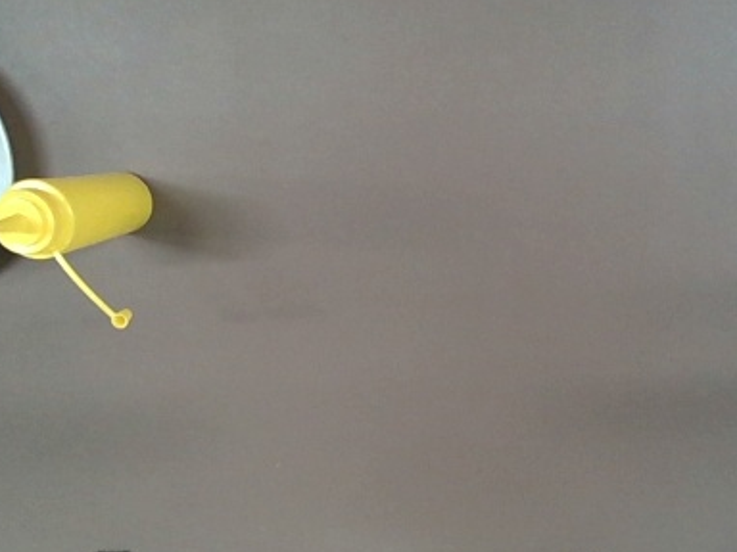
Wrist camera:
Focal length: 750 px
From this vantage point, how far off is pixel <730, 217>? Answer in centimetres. 55.1
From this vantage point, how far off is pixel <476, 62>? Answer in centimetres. 54.7
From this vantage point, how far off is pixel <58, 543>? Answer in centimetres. 65.5
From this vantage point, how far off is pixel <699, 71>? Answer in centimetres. 53.4
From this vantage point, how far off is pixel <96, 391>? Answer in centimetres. 62.3
